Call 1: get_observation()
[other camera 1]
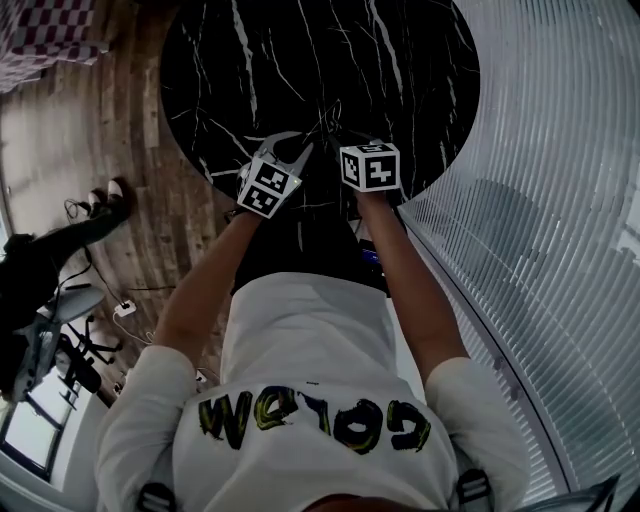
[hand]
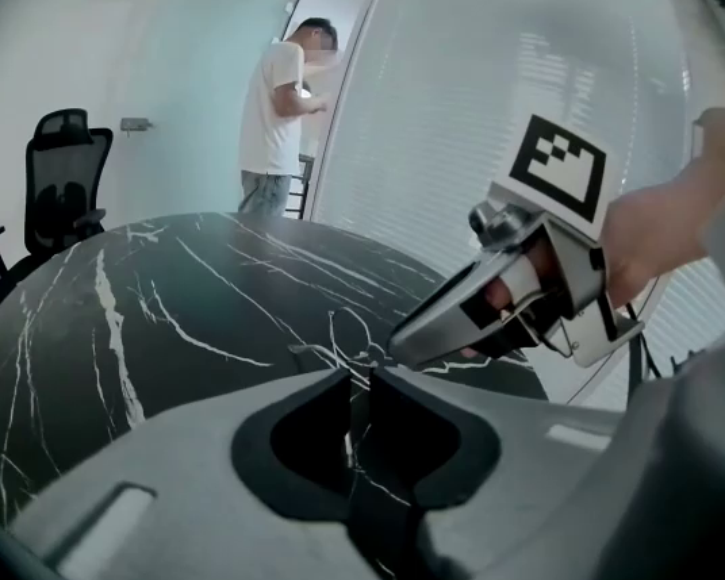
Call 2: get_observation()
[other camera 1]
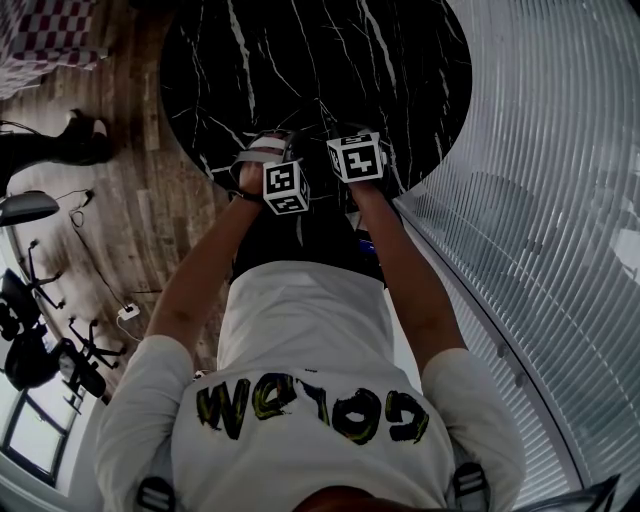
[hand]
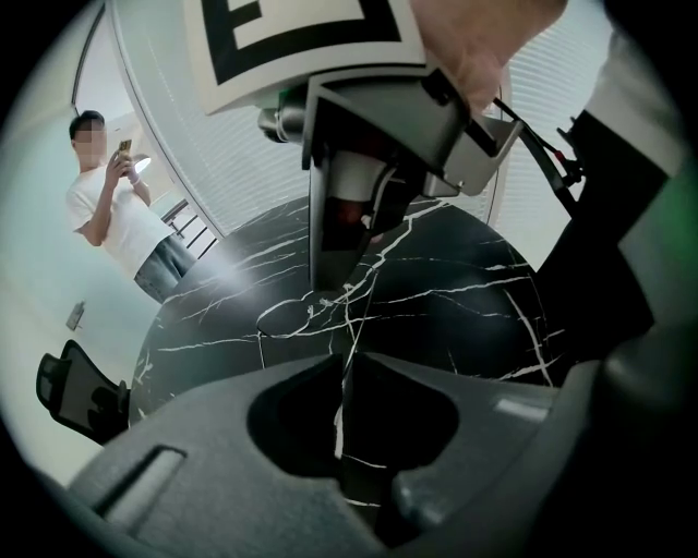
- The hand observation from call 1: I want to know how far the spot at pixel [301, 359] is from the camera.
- 19 cm.
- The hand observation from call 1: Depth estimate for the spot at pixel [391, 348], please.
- 15 cm.
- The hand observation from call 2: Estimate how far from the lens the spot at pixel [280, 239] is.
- 32 cm.
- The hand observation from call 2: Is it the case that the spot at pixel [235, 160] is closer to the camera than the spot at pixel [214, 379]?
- No.
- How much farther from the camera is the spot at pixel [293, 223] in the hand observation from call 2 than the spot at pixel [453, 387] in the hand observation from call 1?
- 27 cm.
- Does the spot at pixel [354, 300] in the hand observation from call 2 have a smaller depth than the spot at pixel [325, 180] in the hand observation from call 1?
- Yes.
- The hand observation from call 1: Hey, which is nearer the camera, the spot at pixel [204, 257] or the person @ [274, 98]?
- The spot at pixel [204, 257].
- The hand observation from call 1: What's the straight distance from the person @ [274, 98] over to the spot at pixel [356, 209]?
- 62 cm.
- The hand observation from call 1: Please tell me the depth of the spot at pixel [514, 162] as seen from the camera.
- 8 cm.
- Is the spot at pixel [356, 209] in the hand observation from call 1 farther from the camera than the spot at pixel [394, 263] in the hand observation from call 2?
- Yes.
